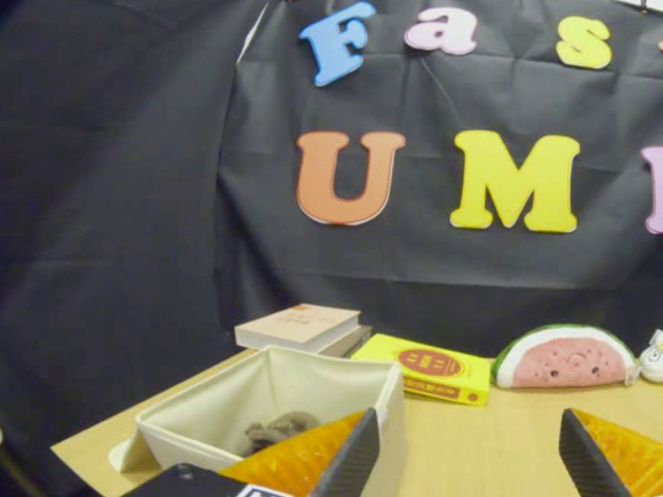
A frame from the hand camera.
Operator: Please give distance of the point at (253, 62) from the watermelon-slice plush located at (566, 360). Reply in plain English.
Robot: Around 142.0 cm, point to point.
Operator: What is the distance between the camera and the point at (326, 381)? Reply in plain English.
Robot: The point at (326, 381) sits about 45.9 cm away.
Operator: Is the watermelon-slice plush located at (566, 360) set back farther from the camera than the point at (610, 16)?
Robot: No
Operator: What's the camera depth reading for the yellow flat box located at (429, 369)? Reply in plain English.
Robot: I'd estimate 66.5 cm.
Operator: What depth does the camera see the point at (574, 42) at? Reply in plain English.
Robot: Looks like 84.3 cm.
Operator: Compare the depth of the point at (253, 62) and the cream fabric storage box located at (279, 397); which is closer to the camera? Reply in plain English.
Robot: The cream fabric storage box located at (279, 397) is closer to the camera.
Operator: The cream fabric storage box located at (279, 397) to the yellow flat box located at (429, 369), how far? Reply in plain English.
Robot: Around 32.0 cm, point to point.
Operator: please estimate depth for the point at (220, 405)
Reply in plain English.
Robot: It's about 39.1 cm away.
